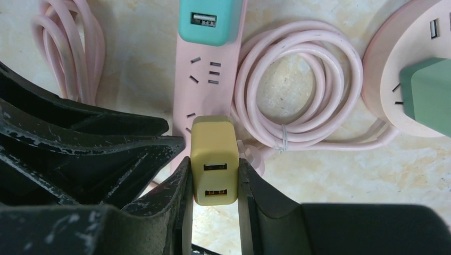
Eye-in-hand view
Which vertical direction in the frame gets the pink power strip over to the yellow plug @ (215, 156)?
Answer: Down.
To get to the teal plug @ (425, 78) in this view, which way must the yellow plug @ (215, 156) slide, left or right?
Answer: Right.
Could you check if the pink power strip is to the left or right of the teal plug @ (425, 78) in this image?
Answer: Left.
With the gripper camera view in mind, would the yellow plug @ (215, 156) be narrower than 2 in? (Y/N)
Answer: Y.
